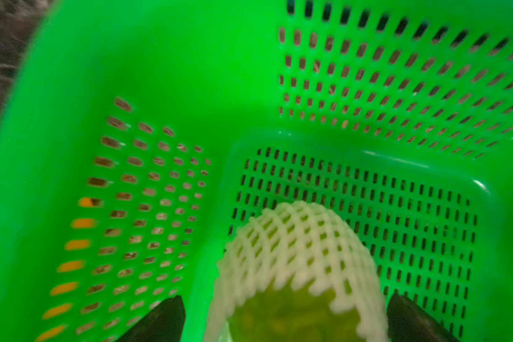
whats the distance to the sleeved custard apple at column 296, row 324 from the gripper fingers Approx. 2.9cm
